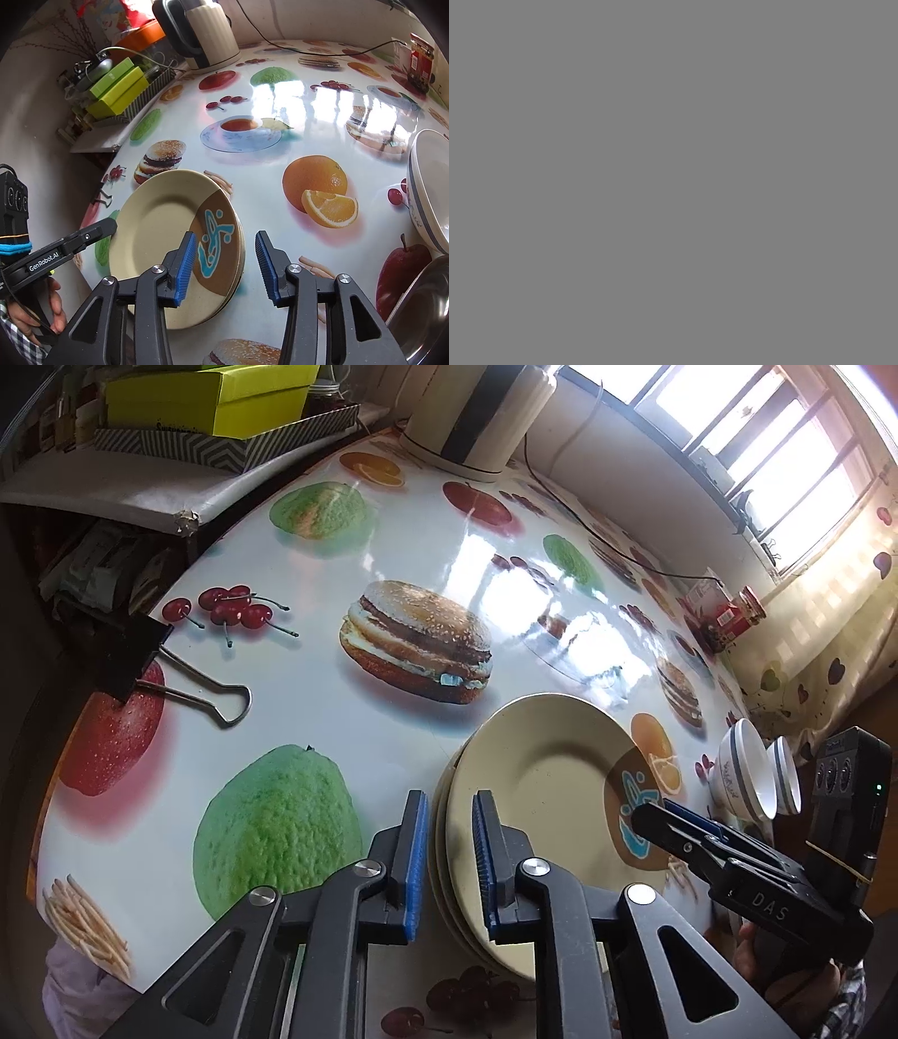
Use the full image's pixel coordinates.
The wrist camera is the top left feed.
Q: Distance from the tabletop @ [308, 125] to point [336, 268]? Answer in centimetres. Roughly is fine.
A: 16 cm
Q: What distance is the tabletop @ [308, 125] from the camera at? Answer in centimetres. Roughly is fine.
A: Its depth is about 18 cm.
Q: Checking: how far is point [336, 268] from my camera right now? Answer in centimetres. Roughly is fine.
A: It's about 11 cm away.
Q: how far behind point [286, 131], depth-wise, is point [162, 98]? Answer in centimetres. Roughly is fine.
A: 18 cm.
Q: how far point [344, 246] from point [162, 98]
Answer in centimetres. Roughly is fine.
A: That's roughly 45 cm.
